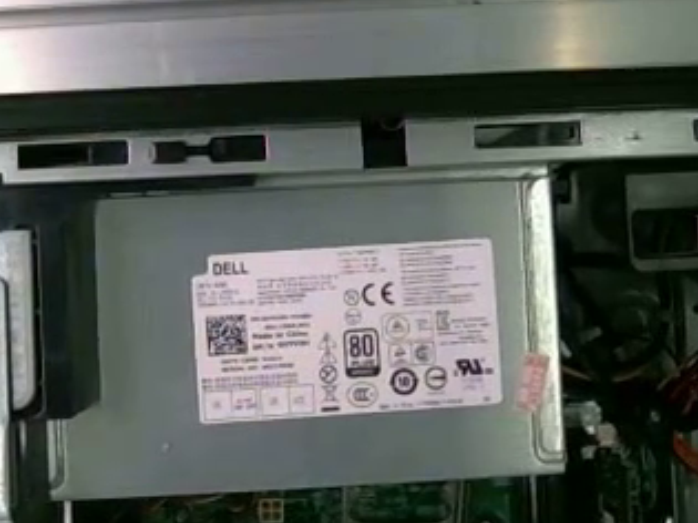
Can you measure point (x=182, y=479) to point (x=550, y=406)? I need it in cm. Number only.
9.6
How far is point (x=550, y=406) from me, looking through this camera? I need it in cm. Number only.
23.0
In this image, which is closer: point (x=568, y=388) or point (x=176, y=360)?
point (x=176, y=360)
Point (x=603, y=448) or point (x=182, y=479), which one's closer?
point (x=182, y=479)
